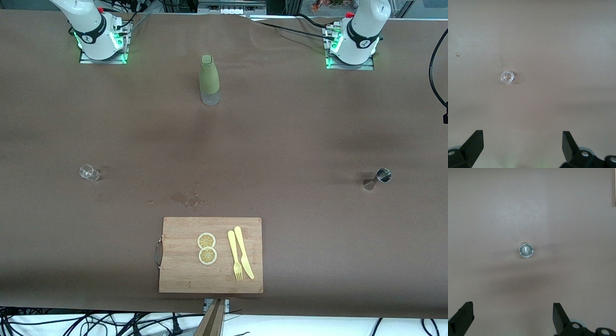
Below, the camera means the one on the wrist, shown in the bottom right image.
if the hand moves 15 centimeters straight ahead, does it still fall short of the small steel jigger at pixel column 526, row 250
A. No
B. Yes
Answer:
B. Yes
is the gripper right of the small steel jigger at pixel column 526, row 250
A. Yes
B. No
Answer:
B. No
